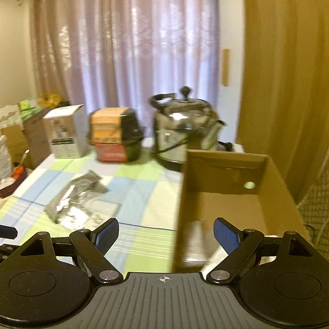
the foil pouch at pixel 73,195 z distance from camera - 46 cm.
the cardboard box at pixel 225,200 z distance from camera - 49 cm.
the spot at pixel 173,140 z distance from camera - 56 cm.
the spot at pixel 257,236 z distance from camera - 8 cm.
the spot at pixel 237,35 z distance from camera - 62 cm.
the spot at pixel 287,208 z distance from camera - 30 cm.
the spot at pixel 118,184 z distance from camera - 56 cm.
measured depth of the spot at pixel 204,63 - 131 cm.
